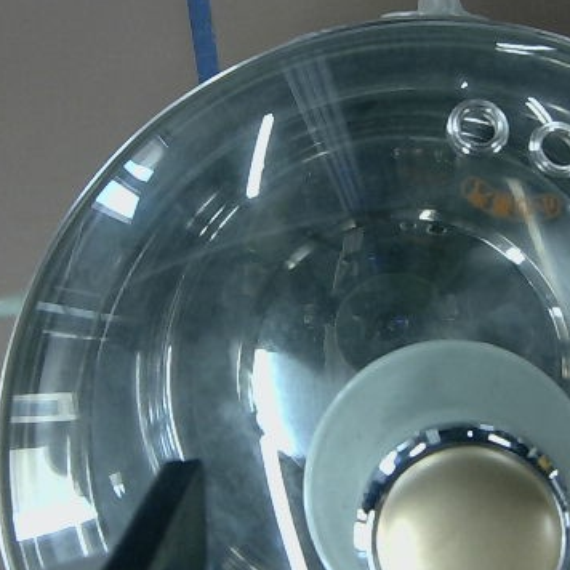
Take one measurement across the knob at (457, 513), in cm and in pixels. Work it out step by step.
Physical span ≈ 3.6 cm
Edge pixels: (375, 513), (562, 513)
Span in the image = 562 − 375 = 187 px
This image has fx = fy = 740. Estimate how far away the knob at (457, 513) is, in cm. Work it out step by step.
Depth = focal length × physical span ÷ span in the image = 740 × 3.6 ÷ 187 = 14.2 cm
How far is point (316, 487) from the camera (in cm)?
16.7
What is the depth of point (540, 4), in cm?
34.1
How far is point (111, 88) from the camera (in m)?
0.336
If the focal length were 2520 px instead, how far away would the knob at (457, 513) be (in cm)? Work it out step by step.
Depth = focal length × physical span ÷ span in the image = 2520 × 3.6 ÷ 187 = 48.5 cm
